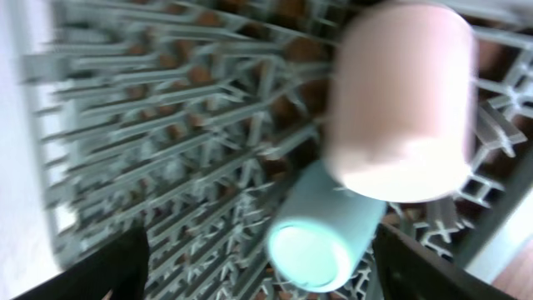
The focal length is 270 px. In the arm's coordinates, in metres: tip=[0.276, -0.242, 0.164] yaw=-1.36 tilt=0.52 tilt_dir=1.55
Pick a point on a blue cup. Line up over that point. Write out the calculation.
Blue cup: at (321, 221)
Spot straight below the gripper: (356, 140)
Error right in the picture: about 0.000 m
Error up in the picture: about -0.027 m
Picture right, in the arm's axes = (cos(yaw), sin(yaw)) = (cos(-1.36), sin(-1.36)) = (0.209, -0.978)
Picture up, in the arm's axes = (-sin(yaw), cos(yaw)) = (0.978, 0.209)
Move = error right * picture right + error up * picture up = 0.000 * (0.209, -0.978) + (-0.027) * (0.978, 0.209) = (-0.026, -0.006) m
New position = tip + move = (0.276, -0.242) + (-0.026, -0.006) = (0.250, -0.248) m
Distance to move = sqrt((-0.026)^2 + (-0.006)^2) = 0.027 m
Lined up before moving (within 0.02 m)? 0.027 >= 0.02, so no
